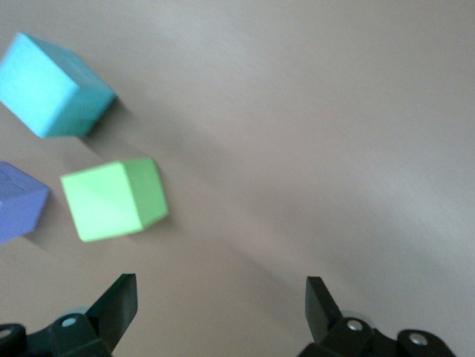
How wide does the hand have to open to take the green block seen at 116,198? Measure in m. 0.082 m
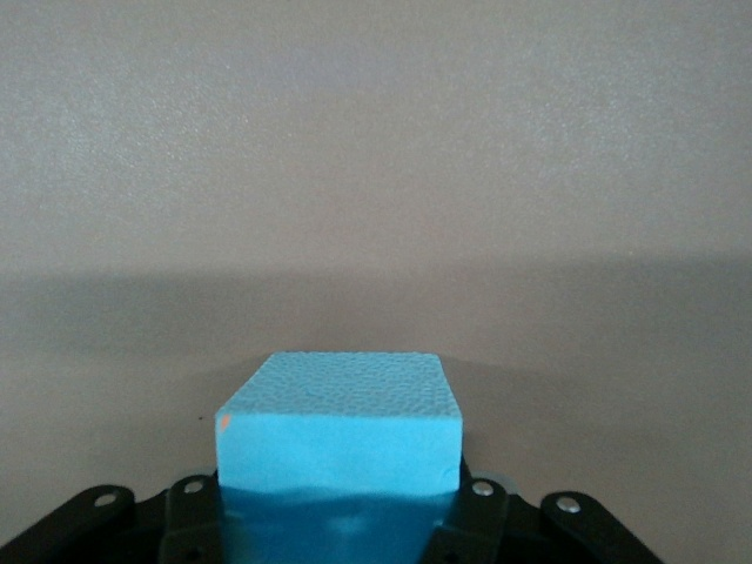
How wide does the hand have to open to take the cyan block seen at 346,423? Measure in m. 0.058 m
